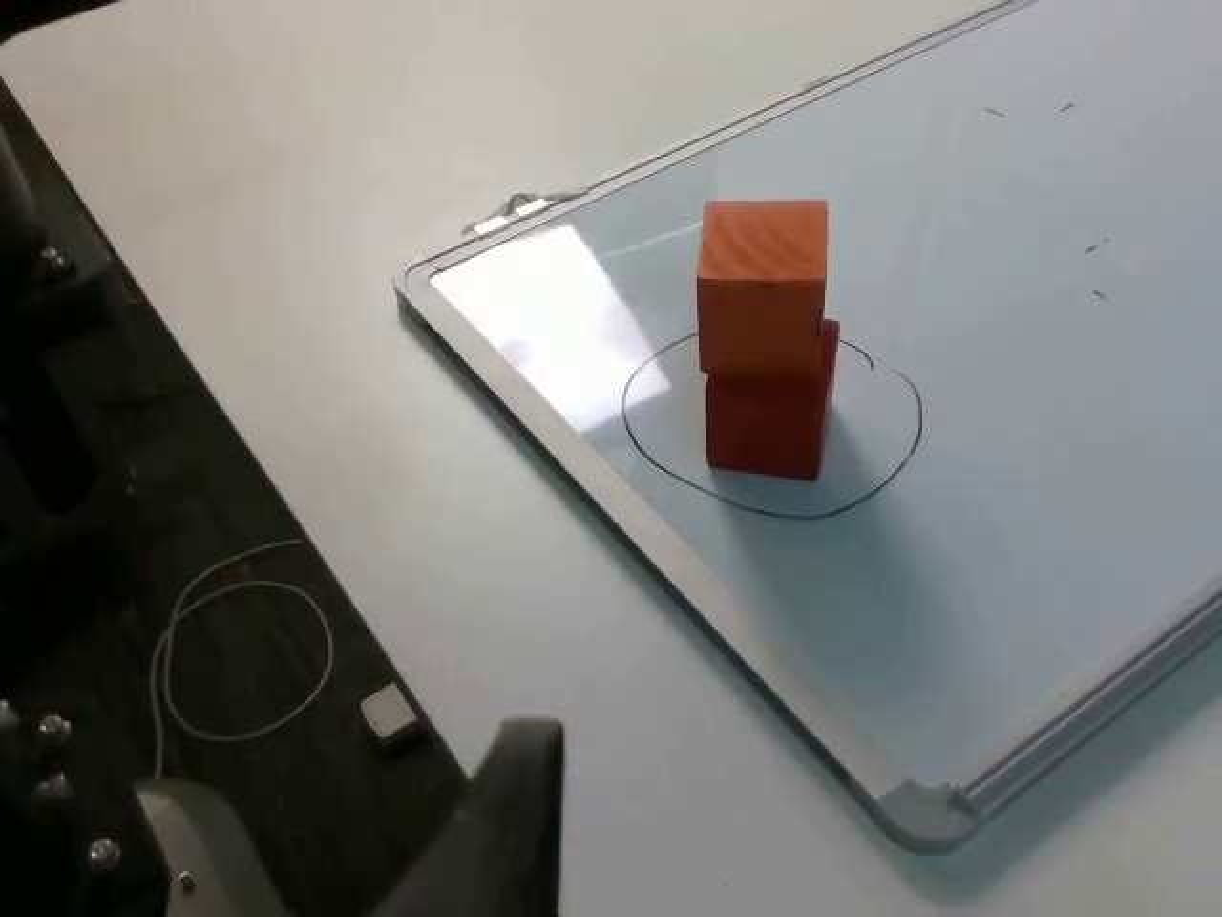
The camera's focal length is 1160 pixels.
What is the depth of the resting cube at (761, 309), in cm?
46.0
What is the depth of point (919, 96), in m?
0.706
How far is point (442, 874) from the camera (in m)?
0.085
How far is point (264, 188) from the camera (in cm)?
69.1
